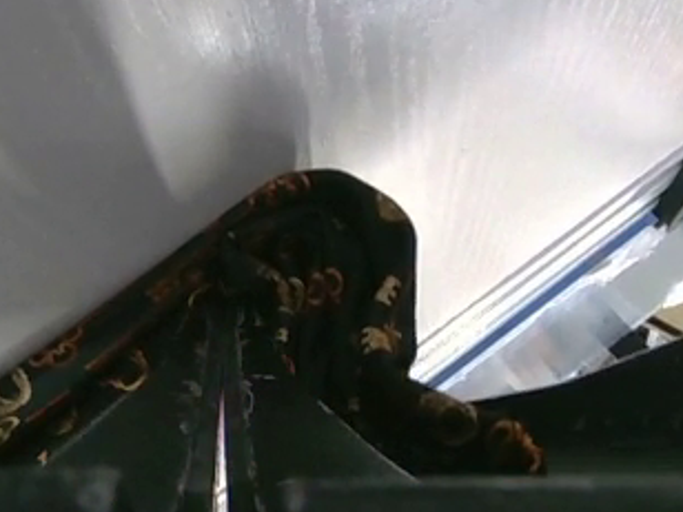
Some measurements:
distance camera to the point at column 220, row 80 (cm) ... 11
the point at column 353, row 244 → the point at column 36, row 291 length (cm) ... 5
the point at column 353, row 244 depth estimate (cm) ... 14
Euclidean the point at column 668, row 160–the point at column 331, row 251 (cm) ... 23
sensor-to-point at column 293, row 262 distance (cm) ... 14
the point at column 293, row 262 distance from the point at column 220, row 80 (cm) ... 4
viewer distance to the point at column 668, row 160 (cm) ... 33
